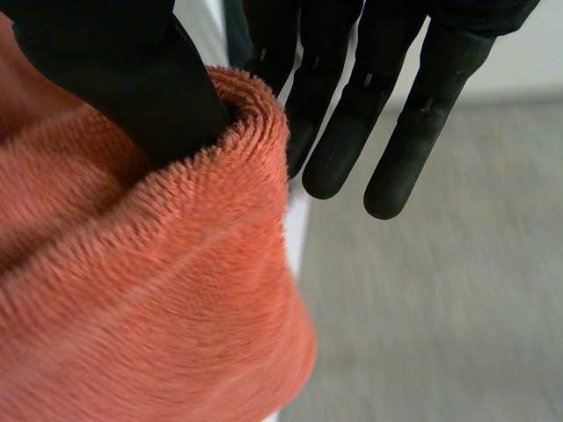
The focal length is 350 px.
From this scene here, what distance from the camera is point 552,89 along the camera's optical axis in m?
0.728

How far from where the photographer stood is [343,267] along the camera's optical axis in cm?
67.9

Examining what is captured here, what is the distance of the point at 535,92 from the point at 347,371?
2.285 ft

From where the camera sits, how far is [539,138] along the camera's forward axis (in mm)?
686

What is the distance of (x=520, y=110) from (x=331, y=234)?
0.480 meters

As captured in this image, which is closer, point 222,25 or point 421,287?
point 222,25

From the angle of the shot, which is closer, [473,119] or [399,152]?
[399,152]

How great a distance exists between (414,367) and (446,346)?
62 millimetres

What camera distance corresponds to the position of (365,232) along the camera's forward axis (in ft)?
2.294

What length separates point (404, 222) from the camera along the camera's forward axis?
68.5 cm

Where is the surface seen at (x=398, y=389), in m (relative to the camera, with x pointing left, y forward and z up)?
(-0.195, 0.562, -0.297)

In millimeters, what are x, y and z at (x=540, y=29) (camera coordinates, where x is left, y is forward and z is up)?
(-531, 696, 362)

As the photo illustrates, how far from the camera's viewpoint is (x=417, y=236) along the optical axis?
66.5cm

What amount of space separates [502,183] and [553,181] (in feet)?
0.275

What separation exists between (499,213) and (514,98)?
283 millimetres

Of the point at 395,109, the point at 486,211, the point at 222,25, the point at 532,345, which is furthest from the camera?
the point at 395,109

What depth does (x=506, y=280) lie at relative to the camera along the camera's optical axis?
0.589 meters

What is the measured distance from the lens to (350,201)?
739 mm

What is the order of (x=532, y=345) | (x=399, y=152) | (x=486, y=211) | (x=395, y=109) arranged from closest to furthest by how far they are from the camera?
(x=399, y=152) < (x=532, y=345) < (x=486, y=211) < (x=395, y=109)

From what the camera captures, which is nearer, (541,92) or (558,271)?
(558,271)

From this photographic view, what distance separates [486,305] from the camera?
22.86 inches

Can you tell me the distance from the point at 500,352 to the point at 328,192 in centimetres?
57.4

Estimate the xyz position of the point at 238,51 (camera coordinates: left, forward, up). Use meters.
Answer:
(0.046, 0.403, 0.183)
